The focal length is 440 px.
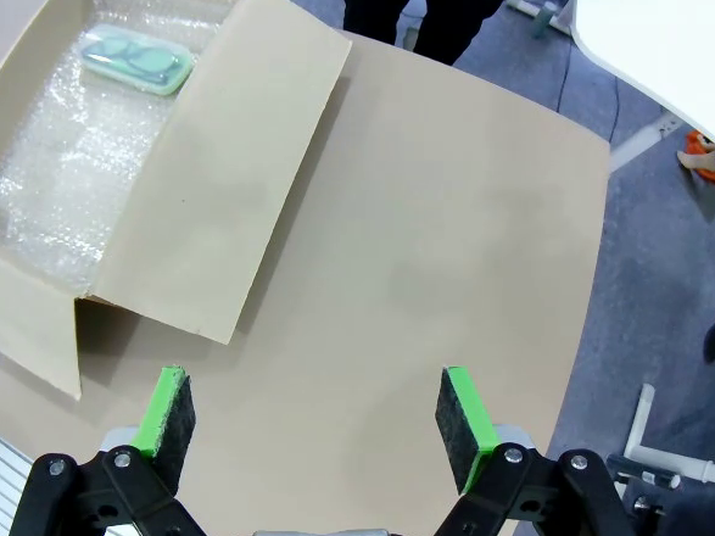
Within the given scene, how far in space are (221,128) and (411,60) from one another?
251mm

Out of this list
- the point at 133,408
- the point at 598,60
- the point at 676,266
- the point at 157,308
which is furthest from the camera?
the point at 676,266

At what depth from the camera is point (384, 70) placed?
47.5cm

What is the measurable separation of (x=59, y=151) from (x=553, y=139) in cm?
58.1

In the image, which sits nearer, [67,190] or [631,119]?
[67,190]

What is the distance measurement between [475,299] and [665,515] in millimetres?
1647

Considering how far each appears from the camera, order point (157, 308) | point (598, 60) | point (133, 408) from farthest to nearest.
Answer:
point (598, 60), point (133, 408), point (157, 308)

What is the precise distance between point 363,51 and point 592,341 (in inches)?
50.45

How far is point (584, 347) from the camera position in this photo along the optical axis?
133.9 centimetres

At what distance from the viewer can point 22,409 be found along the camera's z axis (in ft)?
1.217

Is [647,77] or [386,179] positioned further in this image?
[647,77]

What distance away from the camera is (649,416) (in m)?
1.315

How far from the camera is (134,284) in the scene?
32.5 cm

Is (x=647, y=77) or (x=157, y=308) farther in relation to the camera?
(x=647, y=77)

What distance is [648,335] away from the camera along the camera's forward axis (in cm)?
137.2

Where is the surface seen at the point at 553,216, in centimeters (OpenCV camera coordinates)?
(22.0, -5.8, 45.9)

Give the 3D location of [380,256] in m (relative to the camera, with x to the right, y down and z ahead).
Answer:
(0.023, -0.011, 0.433)

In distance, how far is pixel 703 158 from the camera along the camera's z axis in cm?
144.7

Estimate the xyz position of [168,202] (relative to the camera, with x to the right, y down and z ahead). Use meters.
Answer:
(-0.157, -0.054, 0.341)

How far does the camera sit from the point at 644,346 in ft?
4.469

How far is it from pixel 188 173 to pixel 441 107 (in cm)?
28.7

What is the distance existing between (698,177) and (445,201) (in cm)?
186.1

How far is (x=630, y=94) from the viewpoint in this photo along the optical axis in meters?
1.574
